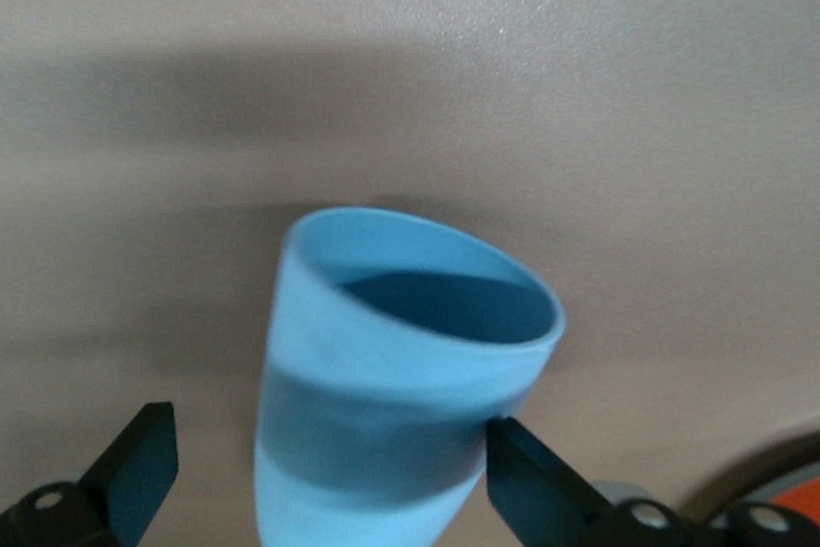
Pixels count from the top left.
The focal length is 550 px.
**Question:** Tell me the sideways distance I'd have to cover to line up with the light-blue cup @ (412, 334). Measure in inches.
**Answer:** right by 0.8

